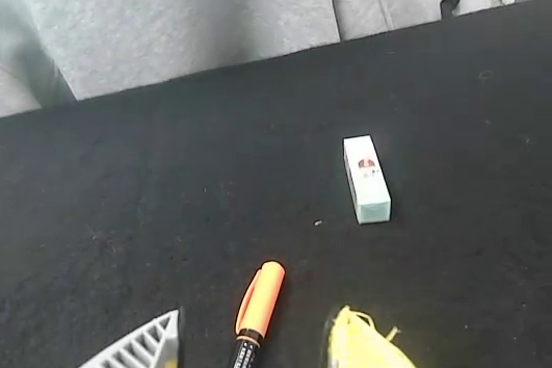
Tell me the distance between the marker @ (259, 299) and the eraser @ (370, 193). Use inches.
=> About 3 inches apart.
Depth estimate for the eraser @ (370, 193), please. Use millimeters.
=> It's about 255 millimeters away.
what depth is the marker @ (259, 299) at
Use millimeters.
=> Looks like 230 millimeters.
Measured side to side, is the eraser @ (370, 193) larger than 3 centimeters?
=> no
